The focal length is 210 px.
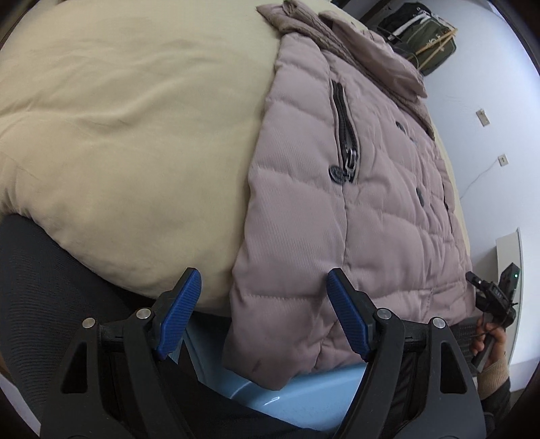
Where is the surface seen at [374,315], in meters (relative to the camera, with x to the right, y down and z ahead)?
(0.045, 0.040, 0.071)

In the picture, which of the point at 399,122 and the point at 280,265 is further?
the point at 399,122

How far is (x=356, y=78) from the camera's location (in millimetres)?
262

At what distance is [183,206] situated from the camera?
0.12 m

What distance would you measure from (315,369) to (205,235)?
132mm

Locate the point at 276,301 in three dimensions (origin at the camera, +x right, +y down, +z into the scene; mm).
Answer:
(6, 51, 120)

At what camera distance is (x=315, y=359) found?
124 millimetres

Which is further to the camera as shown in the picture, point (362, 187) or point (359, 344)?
point (362, 187)

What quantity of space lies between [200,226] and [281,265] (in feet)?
0.18

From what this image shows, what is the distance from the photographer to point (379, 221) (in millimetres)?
167

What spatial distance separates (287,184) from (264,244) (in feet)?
0.15

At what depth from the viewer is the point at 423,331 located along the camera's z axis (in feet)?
0.20

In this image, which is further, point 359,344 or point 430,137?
point 430,137

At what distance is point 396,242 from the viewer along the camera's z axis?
17.1 cm

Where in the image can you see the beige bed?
(135,118)

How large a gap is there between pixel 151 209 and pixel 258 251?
0.07 m

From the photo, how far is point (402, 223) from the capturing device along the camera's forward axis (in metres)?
0.18

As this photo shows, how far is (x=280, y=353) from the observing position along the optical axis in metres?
0.12
